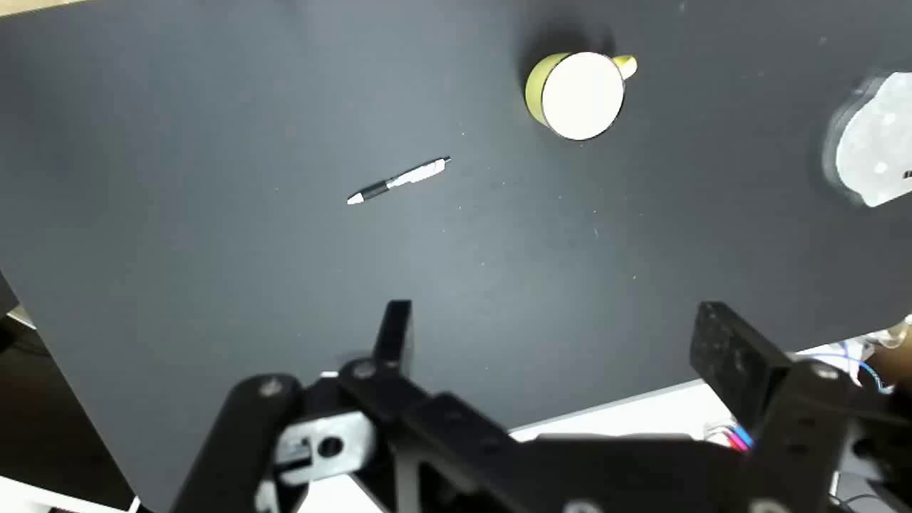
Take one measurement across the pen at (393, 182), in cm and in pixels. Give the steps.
Real size ≈ 14.1 cm
Edge pixels: (346, 202), (448, 161)
Apparent size = √((448 − 346)² + (202 − 161)²) = 110 px
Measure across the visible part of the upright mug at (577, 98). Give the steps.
Real size ≈ 9.3 cm
Edge pixels: (573, 139), (583, 52)
Apparent size = √((583 − 573)² + (139 − 52)²) = 88 px
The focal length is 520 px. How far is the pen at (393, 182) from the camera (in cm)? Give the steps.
Distance from the camera = focal length × real size ÷ apparent size = 520 × 14.1 ÷ 110 = 66.7 cm
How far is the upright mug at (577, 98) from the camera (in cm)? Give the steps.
Distance from the camera = focal length × real size ÷ apparent size = 520 × 9.3 ÷ 88 = 55.0 cm
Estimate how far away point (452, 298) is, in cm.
74.4
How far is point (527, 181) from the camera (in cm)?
69.8
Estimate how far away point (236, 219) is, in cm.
65.1
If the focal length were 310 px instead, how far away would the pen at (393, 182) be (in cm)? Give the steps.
Distance from the camera = focal length × real size ÷ apparent size = 310 × 14.1 ÷ 110 = 39.7 cm
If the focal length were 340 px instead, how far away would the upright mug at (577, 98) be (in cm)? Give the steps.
Distance from the camera = focal length × real size ÷ apparent size = 340 × 9.3 ÷ 88 = 35.9 cm
